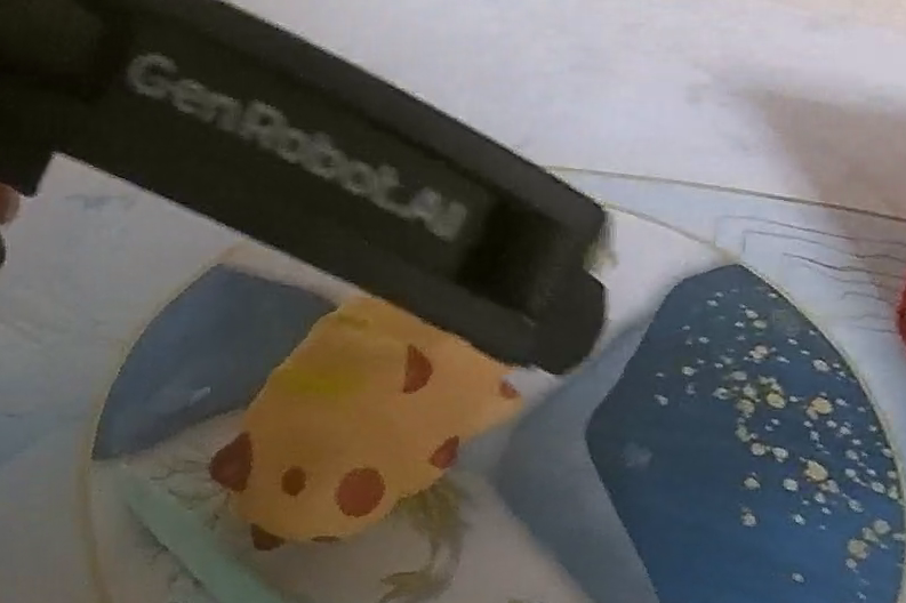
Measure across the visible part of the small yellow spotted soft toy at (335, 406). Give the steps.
Actual size ~ 4.4 cm
Edges: (290, 354), (412, 495)
Apparent size = sqrt((412 - 290)**2 + (495 - 354)**2) = 186 px
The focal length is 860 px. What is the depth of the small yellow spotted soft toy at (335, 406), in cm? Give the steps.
Distance = focal length * actual size / apparent size = 860 * 4.4 / 186 = 20.3 cm
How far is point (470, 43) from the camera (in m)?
0.43
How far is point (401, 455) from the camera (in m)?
0.20
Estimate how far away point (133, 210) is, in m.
0.33
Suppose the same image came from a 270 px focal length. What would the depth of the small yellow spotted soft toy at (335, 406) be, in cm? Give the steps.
Distance = focal length * actual size / apparent size = 270 * 4.4 / 186 = 6.4 cm
